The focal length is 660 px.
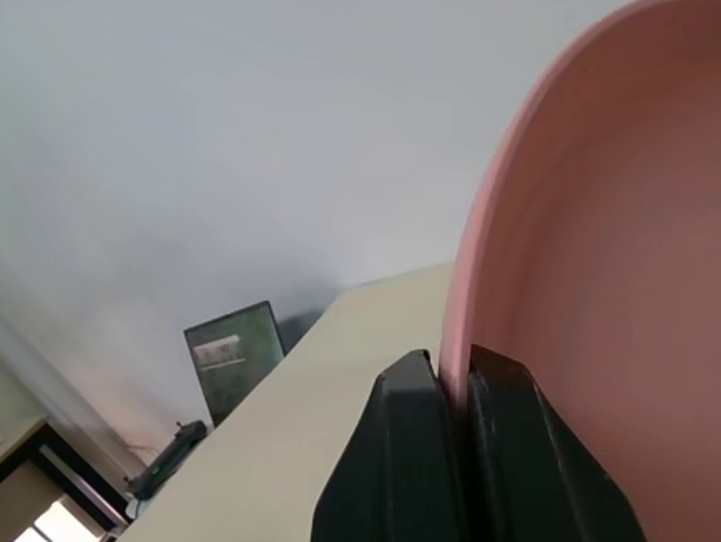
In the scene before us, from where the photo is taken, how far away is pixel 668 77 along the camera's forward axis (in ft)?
0.45

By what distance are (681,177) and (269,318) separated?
2.954 feet

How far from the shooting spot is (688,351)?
13.8 cm

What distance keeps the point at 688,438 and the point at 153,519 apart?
2.313 ft

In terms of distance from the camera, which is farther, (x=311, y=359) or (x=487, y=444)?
(x=311, y=359)

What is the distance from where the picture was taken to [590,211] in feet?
0.44

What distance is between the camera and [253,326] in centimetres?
105.1

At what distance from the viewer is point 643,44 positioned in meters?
0.12

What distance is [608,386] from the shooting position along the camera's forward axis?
12.5 centimetres

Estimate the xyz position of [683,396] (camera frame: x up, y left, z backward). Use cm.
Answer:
(-2.6, -6.7, -13.3)

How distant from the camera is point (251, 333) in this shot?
105.9 centimetres

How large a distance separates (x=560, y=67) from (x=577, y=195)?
1.21 inches

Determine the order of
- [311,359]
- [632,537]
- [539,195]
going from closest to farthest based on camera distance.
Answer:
1. [632,537]
2. [539,195]
3. [311,359]

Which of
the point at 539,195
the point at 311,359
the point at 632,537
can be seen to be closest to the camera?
the point at 632,537

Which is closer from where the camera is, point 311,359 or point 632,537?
point 632,537

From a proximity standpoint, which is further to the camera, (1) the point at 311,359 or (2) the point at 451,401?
(1) the point at 311,359

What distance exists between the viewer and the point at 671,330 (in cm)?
13.7

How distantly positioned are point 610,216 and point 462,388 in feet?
0.24

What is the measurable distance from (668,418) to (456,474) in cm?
8.1

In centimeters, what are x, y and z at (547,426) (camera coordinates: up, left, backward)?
(-1.8, -2.1, -7.2)

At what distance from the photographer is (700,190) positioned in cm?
15.2

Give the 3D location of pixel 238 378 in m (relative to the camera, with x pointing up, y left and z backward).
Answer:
(-0.184, 0.207, -1.112)

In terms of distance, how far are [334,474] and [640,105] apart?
0.348 feet
